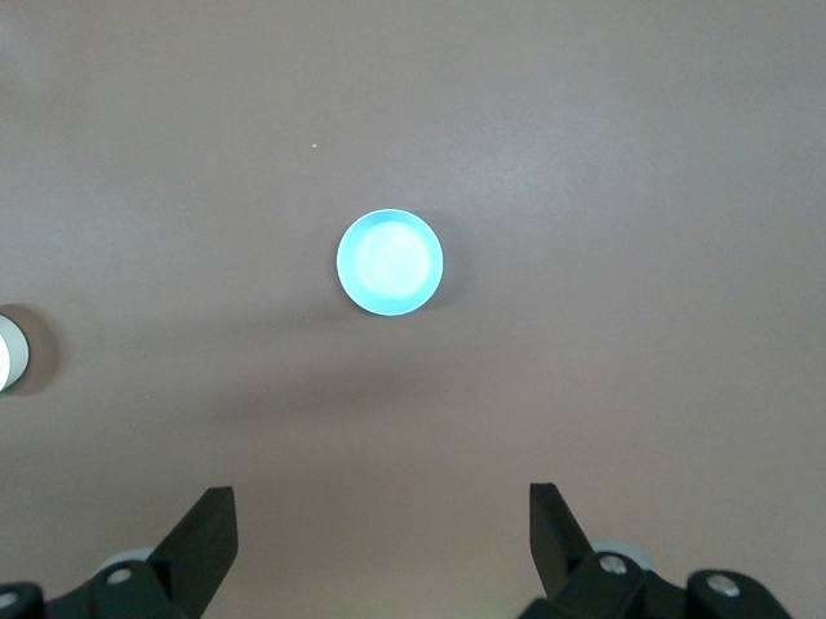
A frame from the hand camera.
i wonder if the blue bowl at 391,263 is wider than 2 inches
yes
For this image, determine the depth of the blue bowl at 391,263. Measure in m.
0.606
